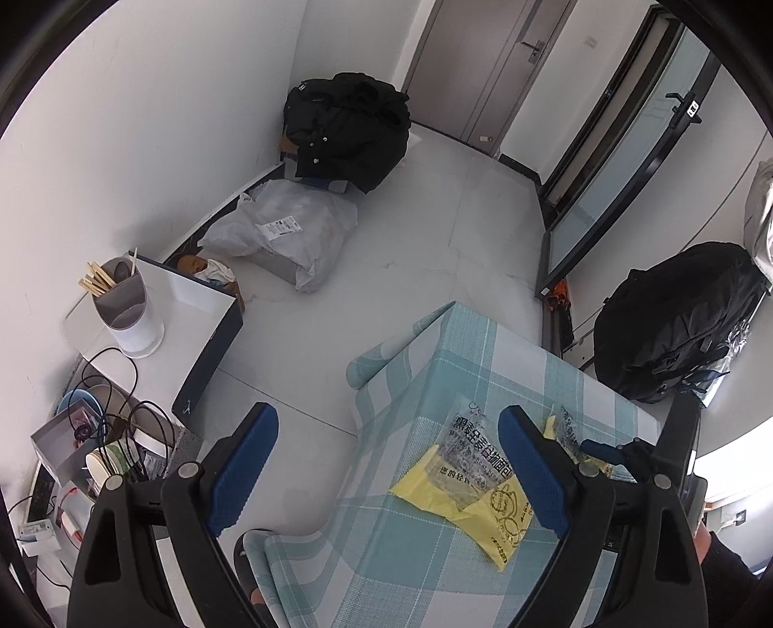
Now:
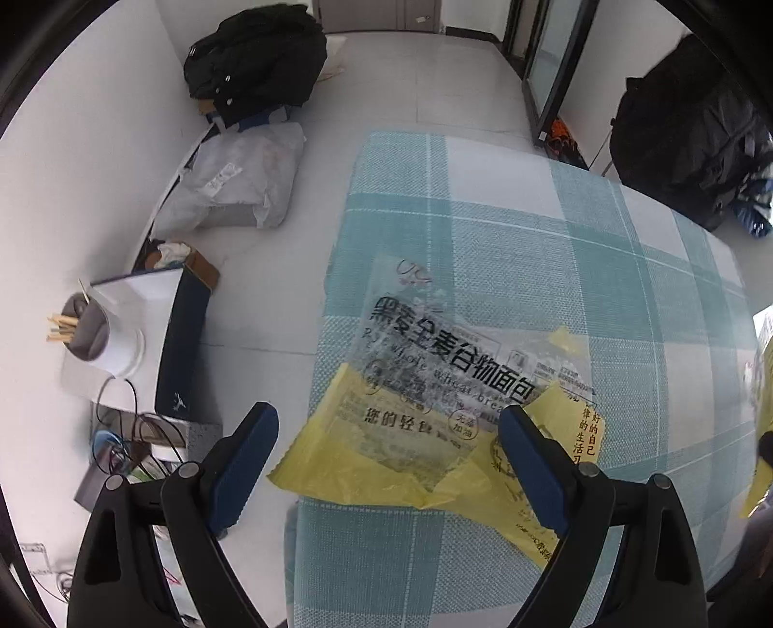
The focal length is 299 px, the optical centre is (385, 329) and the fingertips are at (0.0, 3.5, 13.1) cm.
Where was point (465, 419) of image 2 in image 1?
[481, 480]
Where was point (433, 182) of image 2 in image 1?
[484, 356]
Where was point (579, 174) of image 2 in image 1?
[561, 366]
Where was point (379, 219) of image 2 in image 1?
[455, 371]
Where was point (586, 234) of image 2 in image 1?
[553, 405]
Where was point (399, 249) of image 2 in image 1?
[462, 392]
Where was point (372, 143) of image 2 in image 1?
[457, 316]
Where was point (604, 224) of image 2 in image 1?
[565, 401]
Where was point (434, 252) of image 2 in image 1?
[478, 398]
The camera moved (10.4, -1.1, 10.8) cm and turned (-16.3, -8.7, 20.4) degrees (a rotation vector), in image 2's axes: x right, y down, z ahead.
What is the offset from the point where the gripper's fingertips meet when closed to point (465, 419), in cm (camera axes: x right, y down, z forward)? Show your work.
Match in image 1: (481, 480)
Lens distortion: too large to triangulate
Estimated depth ≈ 10.5 cm
Right of the camera ≈ 3.0 cm
Down from the camera ≈ 3.4 cm
From the fingertips = (right, down, depth) − fingertips = (3.0, 3.4, 10.5) − (0.0, 3.5, 13.1) = (3.0, -0.1, -2.6) cm
If I closed now, would that point be between the fingertips? maybe
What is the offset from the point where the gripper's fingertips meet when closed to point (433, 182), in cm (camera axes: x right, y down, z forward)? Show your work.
Match in image 1: (484, 356)
Lens distortion: small
Corrected for the turn = (484, 356) rotated by (16.3, 8.7, -20.4) degrees = (529, 222)
Disparity in x = 529 − 433 = 96 px
Pixels from centre = 529 − 385 = 144 px
Depth = (focal length × move right − pixels from centre × move ahead) / disparity = (299 × 10.4 − 144 × 10.8) / 96 = (3109.6 − 1555.2) / 96 = 1554.4 / 96 = 16.2 cm
Right of the camera ≈ 2.9 cm
Down from the camera ≈ -8.9 cm
From the fingertips = (right, down, depth) − fingertips = (2.9, -8.9, 16.2) − (0.0, 3.5, 13.1) = (2.9, -12.4, 3.1) cm
If I closed now, would that point be between the fingertips? no
